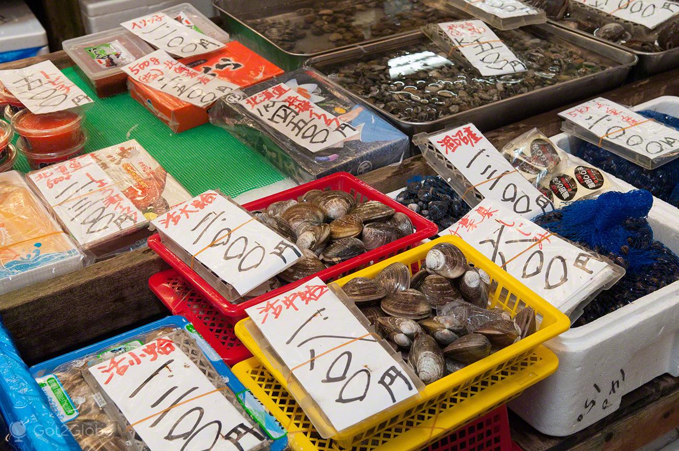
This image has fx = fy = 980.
Q: At what distance from the camera does the japanese kanji price tag at (536, 255) appear? Measure in m. Return JSON.
A: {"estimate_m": 1.3}
Q: At what distance from the camera does the metal tray of clams at (495, 100) appear? Measure in m. Return JSON.
A: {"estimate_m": 1.8}
Q: At what distance from the camera does the red plastic basket at (325, 274) appear? Measure in m. Return JSON.
A: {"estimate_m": 1.3}
Q: wondering how long the red plastic basket at (325, 274) is
Measure in m. Return JSON.
A: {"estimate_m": 0.3}
